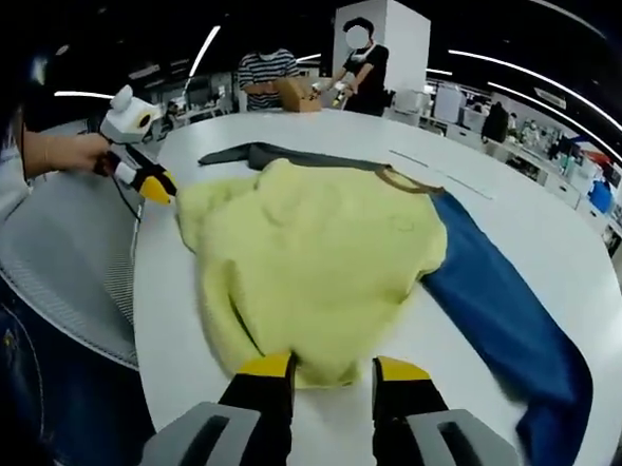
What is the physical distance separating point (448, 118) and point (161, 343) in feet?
8.868

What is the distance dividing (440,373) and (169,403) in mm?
185

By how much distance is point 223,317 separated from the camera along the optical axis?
0.485ft

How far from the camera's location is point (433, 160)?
0.489 m

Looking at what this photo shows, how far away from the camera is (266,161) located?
1.366ft

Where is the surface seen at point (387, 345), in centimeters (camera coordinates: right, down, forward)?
(5.1, 7.6, 13.2)

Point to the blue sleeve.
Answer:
(510, 316)

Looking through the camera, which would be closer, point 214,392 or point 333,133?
point 214,392

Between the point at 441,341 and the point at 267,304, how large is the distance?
0.131m

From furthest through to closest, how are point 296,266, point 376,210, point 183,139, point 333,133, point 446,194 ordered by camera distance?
point 183,139
point 333,133
point 446,194
point 376,210
point 296,266

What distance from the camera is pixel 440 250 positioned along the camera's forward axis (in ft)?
0.607

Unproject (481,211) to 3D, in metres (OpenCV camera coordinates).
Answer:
(0.278, -0.043, 0.292)

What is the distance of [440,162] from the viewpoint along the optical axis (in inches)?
19.06

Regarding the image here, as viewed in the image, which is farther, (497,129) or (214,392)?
(497,129)

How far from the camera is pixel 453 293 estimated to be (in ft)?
0.532

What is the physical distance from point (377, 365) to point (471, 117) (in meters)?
2.552

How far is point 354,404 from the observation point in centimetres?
9.8

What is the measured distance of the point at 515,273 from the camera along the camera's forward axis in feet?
0.575
